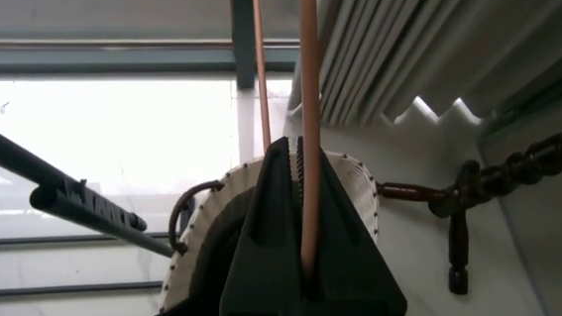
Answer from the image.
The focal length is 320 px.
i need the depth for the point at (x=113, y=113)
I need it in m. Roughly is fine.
1.12

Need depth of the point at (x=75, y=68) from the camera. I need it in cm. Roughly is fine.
113

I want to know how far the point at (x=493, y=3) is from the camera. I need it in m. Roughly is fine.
0.74

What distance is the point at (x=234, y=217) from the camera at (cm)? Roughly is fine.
82

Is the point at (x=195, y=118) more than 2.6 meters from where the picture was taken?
no

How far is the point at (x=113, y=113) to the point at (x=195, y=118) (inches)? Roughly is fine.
12

